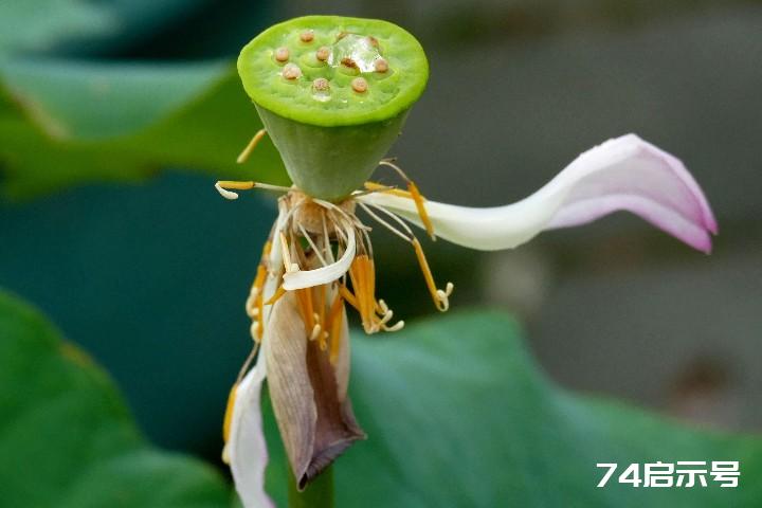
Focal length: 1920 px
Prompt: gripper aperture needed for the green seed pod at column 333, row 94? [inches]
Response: 1.4 inches

